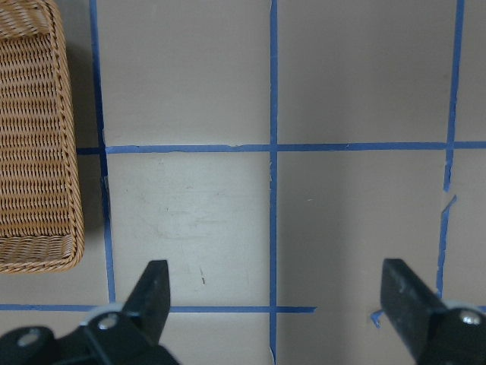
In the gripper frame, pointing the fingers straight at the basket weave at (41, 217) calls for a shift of 304 millimeters left and 77 millimeters down.
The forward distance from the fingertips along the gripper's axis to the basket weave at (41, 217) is 312 millimeters.
